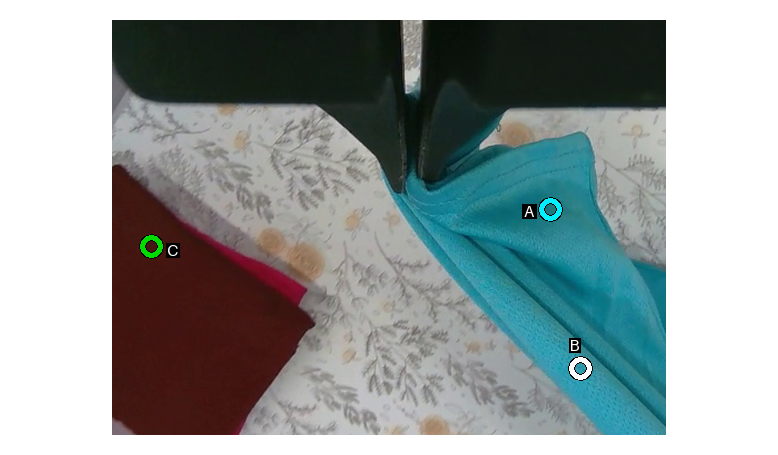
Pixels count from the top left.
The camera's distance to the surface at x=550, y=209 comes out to 167mm.
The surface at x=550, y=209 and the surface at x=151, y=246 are 365mm apart.
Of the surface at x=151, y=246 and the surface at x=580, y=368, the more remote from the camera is the surface at x=151, y=246.
